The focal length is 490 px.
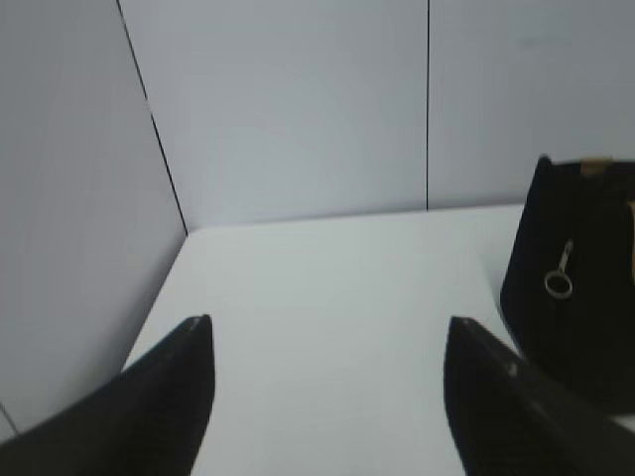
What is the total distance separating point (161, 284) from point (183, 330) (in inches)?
25.03

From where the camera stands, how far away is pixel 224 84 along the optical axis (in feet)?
2.244

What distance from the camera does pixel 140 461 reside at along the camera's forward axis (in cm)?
7.7

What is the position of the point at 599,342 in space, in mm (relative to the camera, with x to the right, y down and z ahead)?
(225, 97, 394)

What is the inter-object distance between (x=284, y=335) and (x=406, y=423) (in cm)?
18.2

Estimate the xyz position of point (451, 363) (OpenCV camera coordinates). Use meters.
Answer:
(0.030, 0.032, 0.111)

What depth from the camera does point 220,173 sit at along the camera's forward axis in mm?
754

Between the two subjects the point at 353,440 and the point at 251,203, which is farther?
the point at 251,203

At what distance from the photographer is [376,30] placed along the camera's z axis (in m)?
0.638

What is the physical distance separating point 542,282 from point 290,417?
27.0cm

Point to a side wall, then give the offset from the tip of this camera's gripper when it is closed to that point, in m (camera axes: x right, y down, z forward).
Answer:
(70, 197), offset (-0.259, -0.060, 0.391)

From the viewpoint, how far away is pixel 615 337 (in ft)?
1.281

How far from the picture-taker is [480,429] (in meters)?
0.096

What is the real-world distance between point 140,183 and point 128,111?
0.095 meters

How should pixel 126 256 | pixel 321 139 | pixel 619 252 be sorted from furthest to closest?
pixel 321 139 > pixel 126 256 > pixel 619 252

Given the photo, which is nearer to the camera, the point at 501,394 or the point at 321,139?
the point at 501,394

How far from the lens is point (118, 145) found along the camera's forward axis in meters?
0.609

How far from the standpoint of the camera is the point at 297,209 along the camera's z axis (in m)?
0.777
